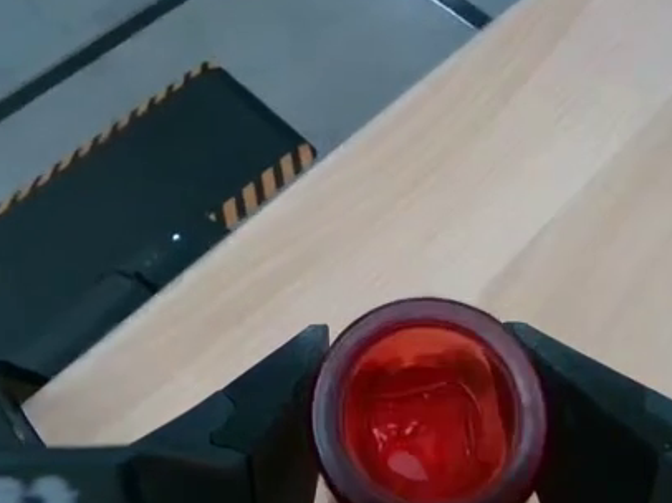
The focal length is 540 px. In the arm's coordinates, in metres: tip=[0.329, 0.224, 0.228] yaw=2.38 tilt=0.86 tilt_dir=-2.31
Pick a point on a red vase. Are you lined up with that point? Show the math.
Red vase: pixel (426, 416)
Spot straight below the gripper: (408, 431)
Error right in the picture ≈ -0.001 m
Error up in the picture ≈ -0.018 m (measured in the arm's xy plane; from this camera angle, the point appears above the landing spot)
Picture right, in the arm's axes = (cos(yaw), sin(yaw)) = (cos(2.38), sin(2.38)) = (-0.724, 0.690)
Picture up, in the arm's axes = (-sin(yaw), cos(yaw)) = (-0.690, -0.724)
Move = error right × picture right + error up × picture up = -0.001 × (-0.724, 0.690) + (-0.018) × (-0.690, -0.724) = (0.013, 0.012) m
Goal = tip + move = (0.329, 0.224) + (0.013, 0.012) = (0.342, 0.236) m
Length of the move = √(0.013² + 0.012²) = 0.018 m
Lined up (within 0.02 m)? 0.018 < 0.02, so yes
